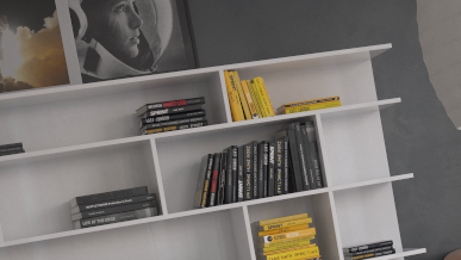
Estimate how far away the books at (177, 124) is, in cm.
471.4
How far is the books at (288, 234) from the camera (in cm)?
486.6
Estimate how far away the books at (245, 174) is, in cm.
477.9
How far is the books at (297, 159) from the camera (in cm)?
487.6
